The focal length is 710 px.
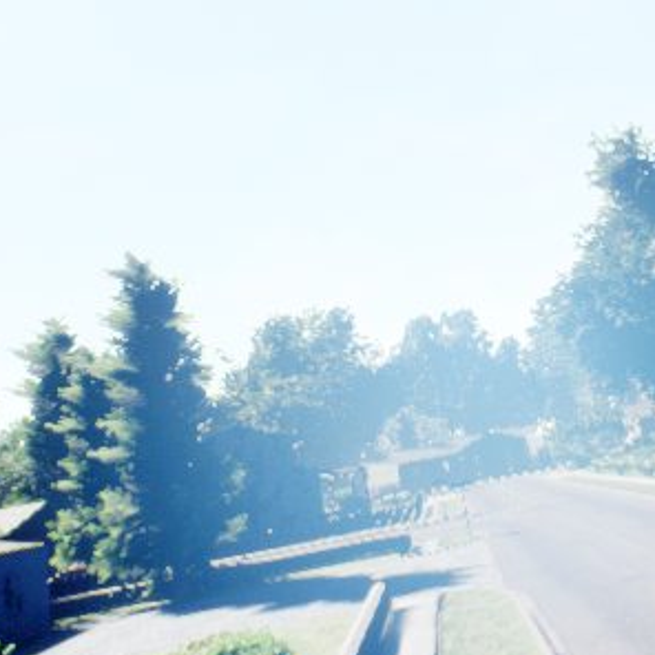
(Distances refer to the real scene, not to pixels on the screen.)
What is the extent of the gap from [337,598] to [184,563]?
451 inches

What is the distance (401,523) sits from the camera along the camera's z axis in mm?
48827

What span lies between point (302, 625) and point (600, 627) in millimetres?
9721

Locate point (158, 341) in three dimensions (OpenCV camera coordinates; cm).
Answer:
(-749, 64, 3476)

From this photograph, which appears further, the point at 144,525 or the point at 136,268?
the point at 136,268

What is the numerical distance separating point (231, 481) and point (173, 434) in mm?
3479

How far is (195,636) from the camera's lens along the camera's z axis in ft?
75.1

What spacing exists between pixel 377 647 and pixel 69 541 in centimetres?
3930

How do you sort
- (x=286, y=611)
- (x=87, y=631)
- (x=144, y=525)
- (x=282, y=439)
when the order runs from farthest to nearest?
(x=282, y=439), (x=144, y=525), (x=87, y=631), (x=286, y=611)

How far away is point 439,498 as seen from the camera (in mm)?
70684

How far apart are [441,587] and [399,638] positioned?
5703mm

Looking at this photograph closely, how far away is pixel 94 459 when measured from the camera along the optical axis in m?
52.2

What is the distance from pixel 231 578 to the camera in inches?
1374

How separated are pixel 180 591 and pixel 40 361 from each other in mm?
50530

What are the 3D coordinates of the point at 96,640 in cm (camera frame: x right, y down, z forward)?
(-756, 1065, 2636)

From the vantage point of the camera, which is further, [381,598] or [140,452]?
[140,452]

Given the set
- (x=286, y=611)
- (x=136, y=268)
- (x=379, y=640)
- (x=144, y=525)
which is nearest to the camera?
(x=379, y=640)

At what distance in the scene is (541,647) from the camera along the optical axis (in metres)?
12.8

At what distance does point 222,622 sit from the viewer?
24258mm

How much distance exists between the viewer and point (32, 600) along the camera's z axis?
103 ft

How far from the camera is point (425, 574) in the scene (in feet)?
81.2

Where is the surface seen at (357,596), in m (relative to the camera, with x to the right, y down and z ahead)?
(1.16, 8.75, 23.60)

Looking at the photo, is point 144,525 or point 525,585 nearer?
point 525,585
